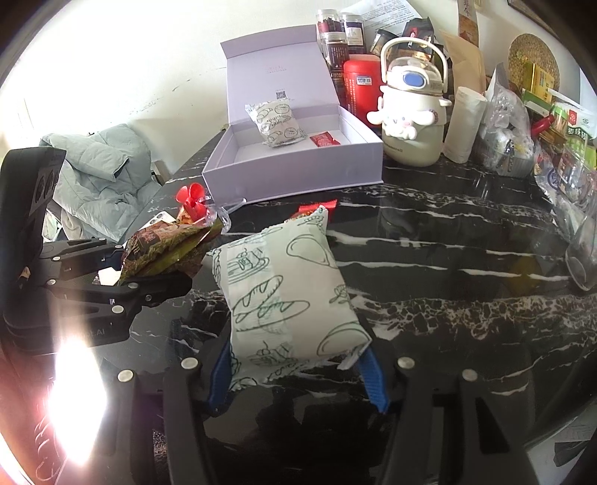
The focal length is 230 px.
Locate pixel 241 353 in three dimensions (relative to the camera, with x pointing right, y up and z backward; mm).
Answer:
(-22, -39, -86)

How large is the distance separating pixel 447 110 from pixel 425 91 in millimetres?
120

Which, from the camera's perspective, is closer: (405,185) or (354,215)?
(354,215)

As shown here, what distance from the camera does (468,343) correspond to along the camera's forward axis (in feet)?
0.437

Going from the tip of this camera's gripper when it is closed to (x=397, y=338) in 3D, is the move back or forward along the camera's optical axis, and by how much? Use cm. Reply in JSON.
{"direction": "forward", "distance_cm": 2.2}

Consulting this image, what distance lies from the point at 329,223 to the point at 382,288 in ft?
0.307

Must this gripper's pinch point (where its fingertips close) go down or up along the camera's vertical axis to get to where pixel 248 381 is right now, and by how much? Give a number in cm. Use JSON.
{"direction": "down", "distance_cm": 2.2}

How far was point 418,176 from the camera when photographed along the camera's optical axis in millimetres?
280

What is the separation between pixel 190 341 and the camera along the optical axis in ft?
0.573

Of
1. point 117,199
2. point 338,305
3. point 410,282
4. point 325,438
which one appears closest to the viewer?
point 338,305

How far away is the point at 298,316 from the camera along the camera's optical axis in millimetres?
88

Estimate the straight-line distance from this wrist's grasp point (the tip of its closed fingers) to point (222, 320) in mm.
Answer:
87

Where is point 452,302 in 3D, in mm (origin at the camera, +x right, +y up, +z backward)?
(131, -37, -159)

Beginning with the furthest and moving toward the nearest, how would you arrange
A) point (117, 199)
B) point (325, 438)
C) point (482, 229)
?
point (117, 199) → point (482, 229) → point (325, 438)

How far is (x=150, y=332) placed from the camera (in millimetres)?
184

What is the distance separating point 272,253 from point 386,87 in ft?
1.002

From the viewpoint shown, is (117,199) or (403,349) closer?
(403,349)

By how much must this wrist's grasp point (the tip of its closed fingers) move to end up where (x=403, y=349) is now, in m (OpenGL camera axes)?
(0.077, -0.030, -0.016)

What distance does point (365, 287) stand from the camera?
0.185 m

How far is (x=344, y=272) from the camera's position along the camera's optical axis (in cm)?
19.7

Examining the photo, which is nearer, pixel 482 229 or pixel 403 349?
pixel 403 349

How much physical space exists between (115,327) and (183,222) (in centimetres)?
18.2

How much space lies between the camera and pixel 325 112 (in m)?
0.387

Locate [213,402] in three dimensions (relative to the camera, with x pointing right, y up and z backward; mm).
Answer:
(-28, -50, -64)

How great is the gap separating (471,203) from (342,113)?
0.936 feet

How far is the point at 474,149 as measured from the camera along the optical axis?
11.33 inches

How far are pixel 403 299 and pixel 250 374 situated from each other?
135 mm
